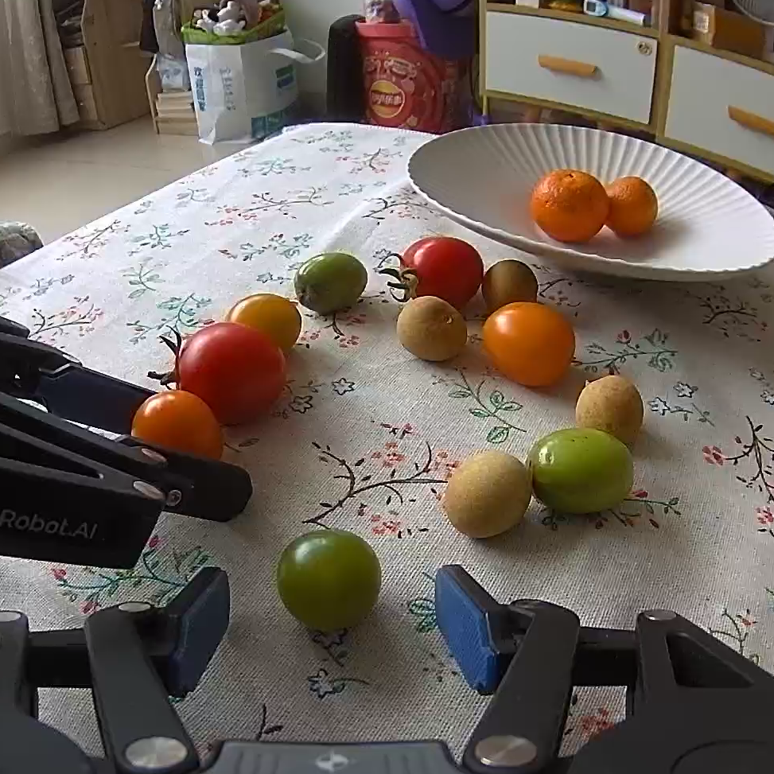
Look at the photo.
### If the gripper always grabs whichever remaining object is closest to the camera, would it grab the green tomato at column 327, row 570 earlier than the green fruit at column 332, row 280?
A) yes
B) no
A

### If the robot collected items in top-down order as shown in the photo, which of the green fruit at column 332, row 280 or the green tomato at column 327, row 570 would be collected earlier?
A) the green fruit
B) the green tomato
A

